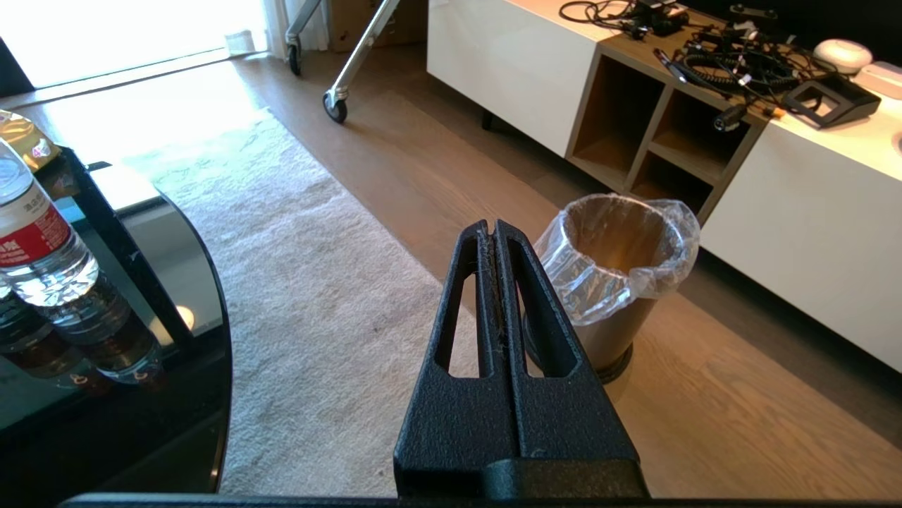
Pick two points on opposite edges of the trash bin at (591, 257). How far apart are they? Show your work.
Physical size ≈ 20.0 cm
Opposite edges: (547, 227), (655, 300)
Apparent size = √((655 - 547)² + (300 - 227)²) = 130 px
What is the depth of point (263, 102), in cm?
154.9
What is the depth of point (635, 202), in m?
0.797
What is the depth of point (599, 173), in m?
1.164
